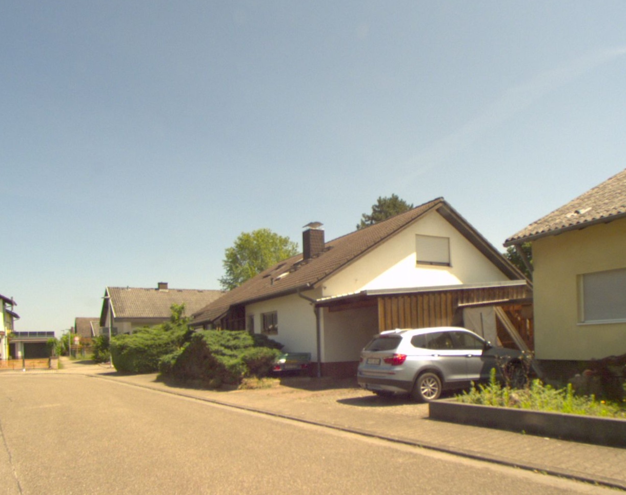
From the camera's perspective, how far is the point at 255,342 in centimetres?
1761

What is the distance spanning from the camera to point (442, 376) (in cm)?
1000

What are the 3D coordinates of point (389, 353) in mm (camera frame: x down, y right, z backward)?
(2342, 1703, -10028)

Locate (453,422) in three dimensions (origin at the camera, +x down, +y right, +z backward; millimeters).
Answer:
(2997, 2432, -7586)

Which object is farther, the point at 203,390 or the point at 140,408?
the point at 203,390

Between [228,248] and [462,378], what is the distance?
66.1 meters

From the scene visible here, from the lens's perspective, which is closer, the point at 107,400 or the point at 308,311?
the point at 107,400

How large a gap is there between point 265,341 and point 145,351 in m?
8.64

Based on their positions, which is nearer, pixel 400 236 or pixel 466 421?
pixel 466 421

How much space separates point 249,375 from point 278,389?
4.51 feet

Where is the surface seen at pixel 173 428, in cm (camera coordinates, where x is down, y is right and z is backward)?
(352, -275, -867)

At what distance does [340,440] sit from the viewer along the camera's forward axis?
731 centimetres

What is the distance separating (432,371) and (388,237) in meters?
8.12

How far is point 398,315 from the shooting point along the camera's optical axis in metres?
13.7

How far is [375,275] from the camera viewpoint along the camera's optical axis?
17643 millimetres

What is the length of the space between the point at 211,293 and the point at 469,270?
33636mm

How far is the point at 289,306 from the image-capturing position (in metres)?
18.8

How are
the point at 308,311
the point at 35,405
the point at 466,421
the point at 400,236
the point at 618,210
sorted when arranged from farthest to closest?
the point at 400,236, the point at 308,311, the point at 35,405, the point at 618,210, the point at 466,421

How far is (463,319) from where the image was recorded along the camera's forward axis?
1467cm

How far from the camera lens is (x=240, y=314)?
2468cm

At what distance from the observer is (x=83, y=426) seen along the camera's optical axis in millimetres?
9287

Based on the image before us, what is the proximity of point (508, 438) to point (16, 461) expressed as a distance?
7.46m

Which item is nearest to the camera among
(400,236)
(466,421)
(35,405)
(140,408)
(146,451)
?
(146,451)
